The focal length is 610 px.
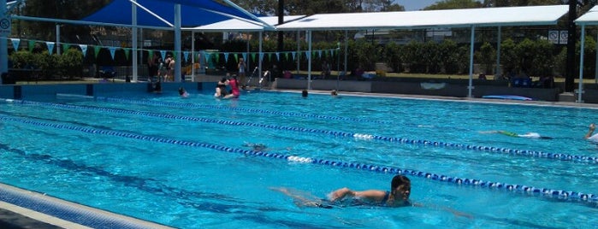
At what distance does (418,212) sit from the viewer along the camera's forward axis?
22.1 ft

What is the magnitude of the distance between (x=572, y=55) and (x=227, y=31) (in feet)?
44.5

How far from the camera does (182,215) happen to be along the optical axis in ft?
21.5

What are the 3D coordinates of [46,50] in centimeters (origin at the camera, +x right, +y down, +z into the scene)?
(-1183, -299, 2872)

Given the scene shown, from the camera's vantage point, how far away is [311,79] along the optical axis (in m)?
27.1

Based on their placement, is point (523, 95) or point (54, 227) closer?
point (54, 227)

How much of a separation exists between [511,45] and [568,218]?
28270mm

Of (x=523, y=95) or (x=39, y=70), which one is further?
(x=39, y=70)

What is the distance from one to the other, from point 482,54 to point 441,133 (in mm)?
23269

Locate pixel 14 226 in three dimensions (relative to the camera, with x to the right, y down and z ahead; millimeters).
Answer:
(-2124, 841, 4582)

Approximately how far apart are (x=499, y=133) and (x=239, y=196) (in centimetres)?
701

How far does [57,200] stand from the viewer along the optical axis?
558cm

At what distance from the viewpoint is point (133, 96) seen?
20.5 m

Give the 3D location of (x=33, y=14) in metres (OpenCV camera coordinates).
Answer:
(-16.60, -6.24, 38.34)

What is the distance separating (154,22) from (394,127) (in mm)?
16133

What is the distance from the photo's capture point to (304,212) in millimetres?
6676

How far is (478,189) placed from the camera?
7.72 meters

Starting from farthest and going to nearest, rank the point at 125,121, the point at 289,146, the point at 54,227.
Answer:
the point at 125,121 → the point at 289,146 → the point at 54,227

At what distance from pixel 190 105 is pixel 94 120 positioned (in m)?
4.25

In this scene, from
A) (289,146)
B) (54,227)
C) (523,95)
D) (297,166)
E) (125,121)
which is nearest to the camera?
(54,227)

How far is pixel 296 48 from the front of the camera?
3666 centimetres

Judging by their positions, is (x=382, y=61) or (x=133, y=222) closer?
(x=133, y=222)

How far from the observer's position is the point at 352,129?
13.1 metres
